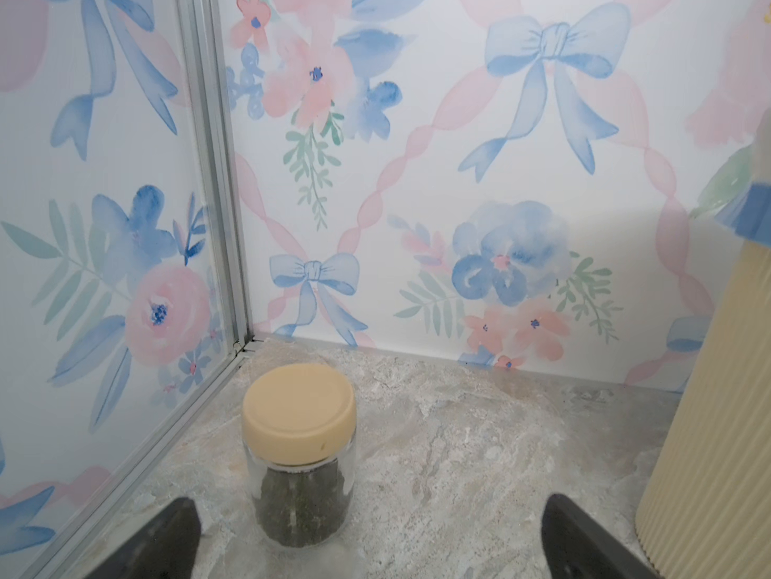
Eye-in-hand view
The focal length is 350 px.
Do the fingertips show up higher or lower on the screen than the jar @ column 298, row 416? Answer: Lower.
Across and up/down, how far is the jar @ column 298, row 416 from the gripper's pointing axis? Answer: Left by 4.8cm / down by 8.0cm.
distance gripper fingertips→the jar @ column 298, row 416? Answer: 15.3cm.
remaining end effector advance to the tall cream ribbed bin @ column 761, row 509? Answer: 6.7cm.
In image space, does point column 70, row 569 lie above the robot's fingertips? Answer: No.
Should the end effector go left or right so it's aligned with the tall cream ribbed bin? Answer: Right.
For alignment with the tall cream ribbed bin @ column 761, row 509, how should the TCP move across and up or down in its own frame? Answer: Right by 22.0cm / down by 9.4cm.
